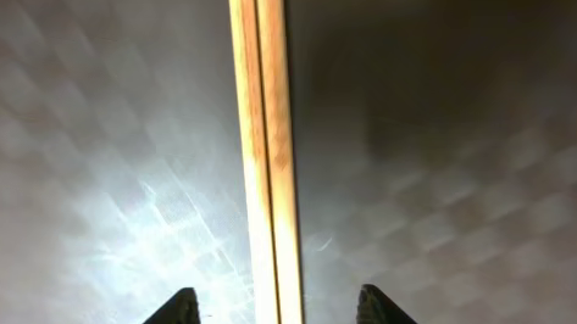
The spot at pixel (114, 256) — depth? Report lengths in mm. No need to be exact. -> approximately 145 mm
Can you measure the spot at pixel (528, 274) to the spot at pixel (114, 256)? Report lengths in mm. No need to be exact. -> approximately 152 mm
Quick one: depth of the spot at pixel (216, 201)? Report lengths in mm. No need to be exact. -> approximately 140 mm
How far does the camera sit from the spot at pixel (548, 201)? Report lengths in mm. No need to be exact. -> approximately 138 mm
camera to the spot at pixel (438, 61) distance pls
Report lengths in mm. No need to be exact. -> approximately 129 mm
